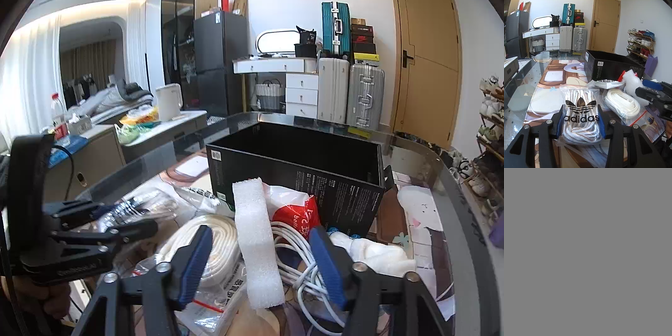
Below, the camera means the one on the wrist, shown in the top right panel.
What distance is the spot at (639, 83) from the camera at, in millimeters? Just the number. 150
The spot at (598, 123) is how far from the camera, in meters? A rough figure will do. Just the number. 0.09
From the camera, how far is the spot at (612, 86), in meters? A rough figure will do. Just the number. 0.15
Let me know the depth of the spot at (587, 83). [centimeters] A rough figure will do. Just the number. 22
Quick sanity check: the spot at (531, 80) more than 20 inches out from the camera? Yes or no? No
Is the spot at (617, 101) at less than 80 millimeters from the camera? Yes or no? No
